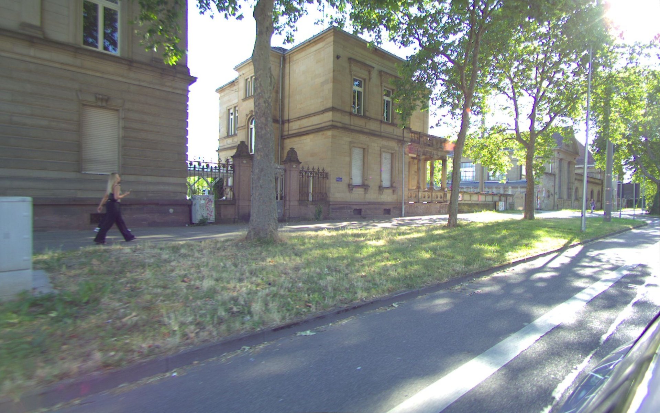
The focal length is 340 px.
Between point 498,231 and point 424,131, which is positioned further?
point 424,131

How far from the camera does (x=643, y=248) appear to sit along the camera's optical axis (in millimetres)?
11300

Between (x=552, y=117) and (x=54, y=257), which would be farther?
(x=552, y=117)

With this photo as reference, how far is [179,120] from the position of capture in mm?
12658

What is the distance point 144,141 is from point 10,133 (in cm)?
343

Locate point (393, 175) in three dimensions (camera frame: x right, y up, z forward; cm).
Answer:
(420, 163, 2125)

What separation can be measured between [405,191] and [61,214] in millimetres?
17597

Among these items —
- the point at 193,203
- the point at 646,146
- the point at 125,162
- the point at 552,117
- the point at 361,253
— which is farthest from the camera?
the point at 646,146

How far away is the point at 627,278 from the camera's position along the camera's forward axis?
6.98 metres

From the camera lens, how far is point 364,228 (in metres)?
12.4

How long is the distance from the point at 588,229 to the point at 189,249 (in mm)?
17570

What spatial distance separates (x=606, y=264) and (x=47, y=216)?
1537 centimetres

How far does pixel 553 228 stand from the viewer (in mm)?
15590

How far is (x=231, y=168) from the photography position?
47.2ft

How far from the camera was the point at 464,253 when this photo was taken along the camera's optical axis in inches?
337

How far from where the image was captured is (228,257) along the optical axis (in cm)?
685

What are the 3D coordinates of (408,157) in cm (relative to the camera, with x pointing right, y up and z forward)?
(618, 323, 2542)

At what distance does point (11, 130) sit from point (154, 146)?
3.75 meters

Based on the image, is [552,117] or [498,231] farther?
[552,117]

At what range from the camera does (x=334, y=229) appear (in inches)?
497

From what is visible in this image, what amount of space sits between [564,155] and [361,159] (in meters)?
40.1

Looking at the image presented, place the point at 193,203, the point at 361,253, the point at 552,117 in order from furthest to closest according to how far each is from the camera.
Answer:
the point at 552,117 → the point at 193,203 → the point at 361,253

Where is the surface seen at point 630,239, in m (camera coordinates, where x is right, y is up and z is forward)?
(12.62, -1.44, 14.11)
